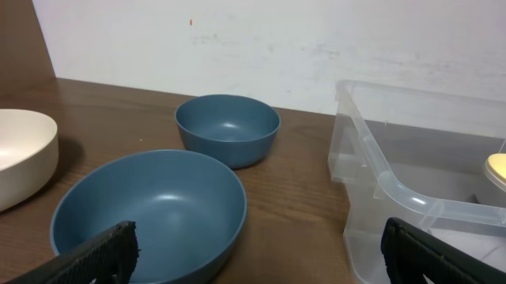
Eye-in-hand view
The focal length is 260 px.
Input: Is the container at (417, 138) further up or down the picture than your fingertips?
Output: Up
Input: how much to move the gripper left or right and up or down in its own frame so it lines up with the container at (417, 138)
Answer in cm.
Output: Right: 26.7 cm, then down: 10.6 cm
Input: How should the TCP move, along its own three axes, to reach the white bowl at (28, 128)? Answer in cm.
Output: Left: 30.8 cm, then down: 6.4 cm, then forward: 24.8 cm
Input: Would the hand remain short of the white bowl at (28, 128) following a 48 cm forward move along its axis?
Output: No
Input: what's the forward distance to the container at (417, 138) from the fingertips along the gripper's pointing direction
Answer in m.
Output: 0.310 m
